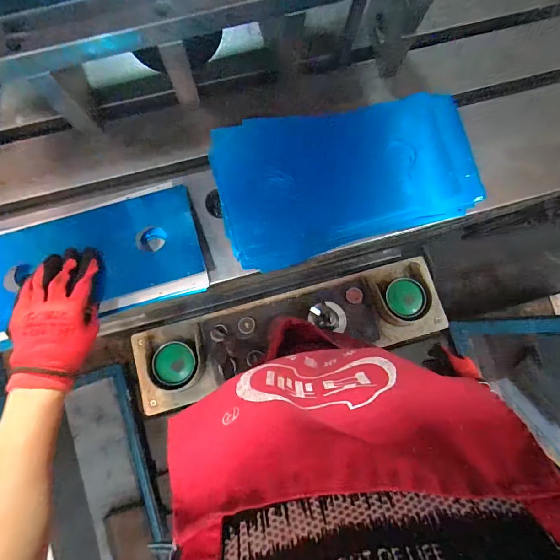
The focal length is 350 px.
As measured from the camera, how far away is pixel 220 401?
0.280 m

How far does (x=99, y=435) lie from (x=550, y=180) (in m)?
1.363

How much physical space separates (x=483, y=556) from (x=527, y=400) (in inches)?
50.79

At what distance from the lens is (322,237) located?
493 millimetres

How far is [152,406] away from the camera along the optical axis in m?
0.585

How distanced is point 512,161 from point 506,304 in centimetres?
94.8

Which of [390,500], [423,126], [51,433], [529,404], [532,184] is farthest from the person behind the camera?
[529,404]

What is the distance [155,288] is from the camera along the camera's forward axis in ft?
1.596

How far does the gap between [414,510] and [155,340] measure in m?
0.510

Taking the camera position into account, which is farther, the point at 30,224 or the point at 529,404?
the point at 529,404

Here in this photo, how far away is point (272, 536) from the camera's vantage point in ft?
0.633

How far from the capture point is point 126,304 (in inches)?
18.80

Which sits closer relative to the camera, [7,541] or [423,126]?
[7,541]

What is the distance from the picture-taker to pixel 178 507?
21.6cm

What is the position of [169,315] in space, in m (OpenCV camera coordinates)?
(-0.234, 0.076, 0.738)

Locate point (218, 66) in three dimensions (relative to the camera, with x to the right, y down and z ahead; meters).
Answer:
(-0.095, -0.331, 0.539)

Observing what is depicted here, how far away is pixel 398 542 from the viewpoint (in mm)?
180

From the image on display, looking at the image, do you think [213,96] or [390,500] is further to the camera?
[213,96]

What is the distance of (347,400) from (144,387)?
0.439 metres

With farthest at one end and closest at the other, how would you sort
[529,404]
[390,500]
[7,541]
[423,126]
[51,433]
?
[529,404], [423,126], [51,433], [7,541], [390,500]

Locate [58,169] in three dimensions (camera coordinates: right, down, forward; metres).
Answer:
(-0.328, -0.163, 0.513)

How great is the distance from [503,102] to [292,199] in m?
0.443

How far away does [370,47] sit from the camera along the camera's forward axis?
53.7 cm
